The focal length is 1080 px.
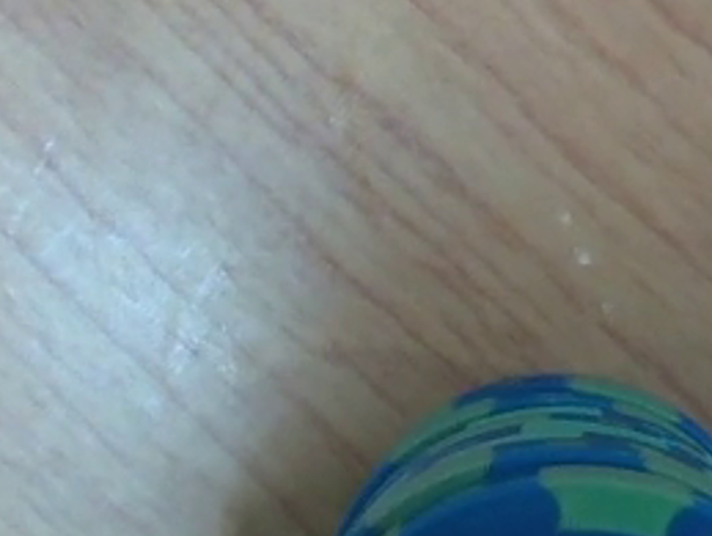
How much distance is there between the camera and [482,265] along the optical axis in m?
0.095

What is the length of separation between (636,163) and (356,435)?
3.6cm

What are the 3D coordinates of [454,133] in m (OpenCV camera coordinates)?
(0.009, -0.012, 0.093)

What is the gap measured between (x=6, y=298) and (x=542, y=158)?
5.1 centimetres

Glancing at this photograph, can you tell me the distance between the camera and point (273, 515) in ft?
0.339

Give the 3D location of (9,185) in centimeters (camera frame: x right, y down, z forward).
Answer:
(-3.0, -0.7, 10.2)

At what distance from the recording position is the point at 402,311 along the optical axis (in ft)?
0.319

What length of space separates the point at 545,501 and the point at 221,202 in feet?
0.141

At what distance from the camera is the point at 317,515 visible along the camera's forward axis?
0.103 metres

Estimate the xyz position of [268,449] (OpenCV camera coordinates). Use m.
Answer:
(-0.008, 0.017, 0.102)

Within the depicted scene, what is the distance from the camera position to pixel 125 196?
0.100m

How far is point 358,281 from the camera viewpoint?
97mm

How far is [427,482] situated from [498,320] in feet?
0.074

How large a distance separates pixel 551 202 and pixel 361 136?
0.017 m

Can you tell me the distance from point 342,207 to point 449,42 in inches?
0.68

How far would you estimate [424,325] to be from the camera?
9.7 cm

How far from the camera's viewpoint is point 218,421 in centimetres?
10.3

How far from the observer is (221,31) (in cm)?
9.6
